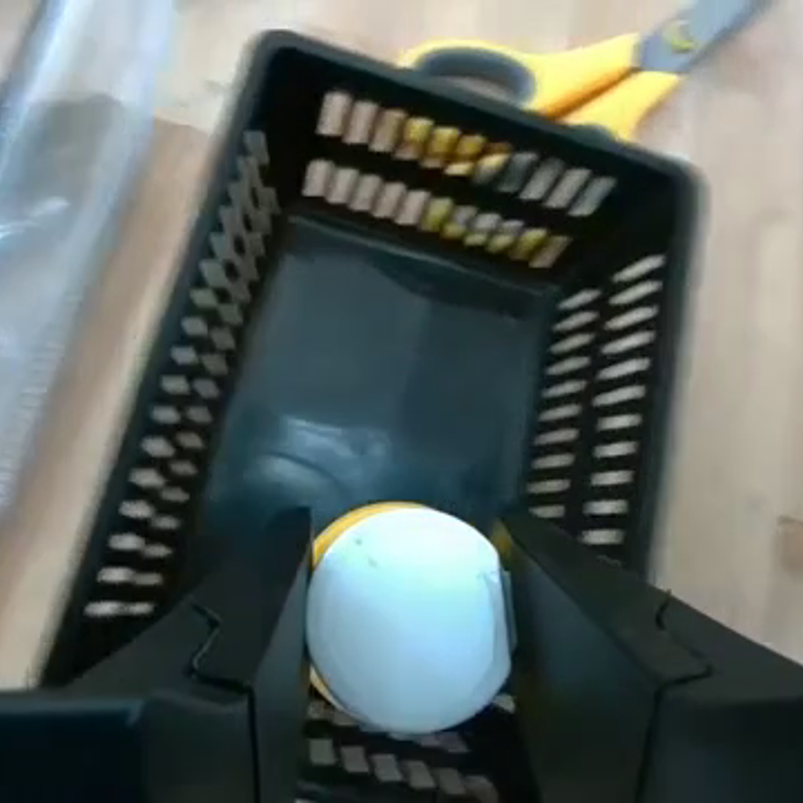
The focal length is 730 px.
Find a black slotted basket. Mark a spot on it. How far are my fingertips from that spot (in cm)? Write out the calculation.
Where the fingertips would meet: at (405, 534), depth: about 11.0 cm
Black slotted basket: at (418, 342), depth: about 20.9 cm
Forward = object depth - fingertip depth = 20.9 - 11.0 = 9.9 cm
Right of the fingertips: about 1.3 cm
Down from the fingertips: about -3.8 cm
Total distance = sqrt(forward^2 + right^2 + down^2) = sqrt(9.9^2 + 1.3^2 + (-3.8)^2) = 10.7 cm
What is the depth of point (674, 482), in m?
0.213
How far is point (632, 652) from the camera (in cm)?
6.4
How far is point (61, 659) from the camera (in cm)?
13.1
